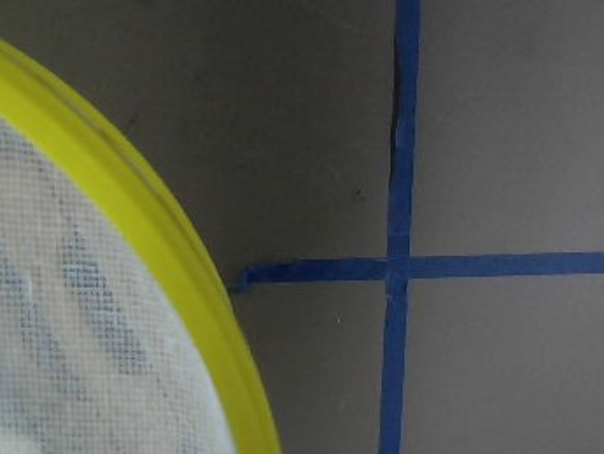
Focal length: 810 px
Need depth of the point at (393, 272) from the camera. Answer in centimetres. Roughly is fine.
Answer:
36 centimetres.
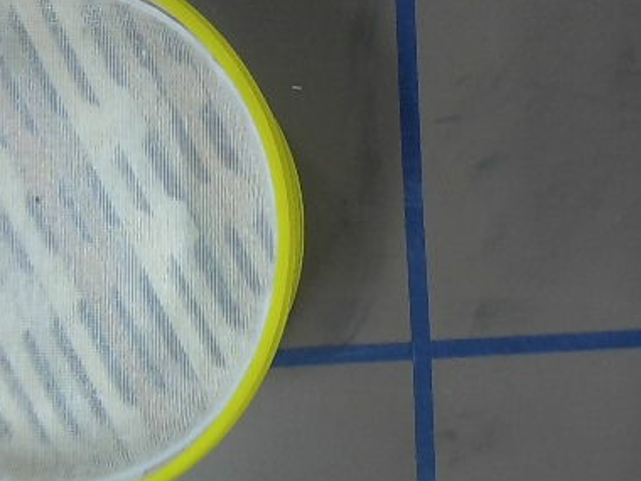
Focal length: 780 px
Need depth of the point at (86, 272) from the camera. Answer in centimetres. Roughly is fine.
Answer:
33 centimetres.
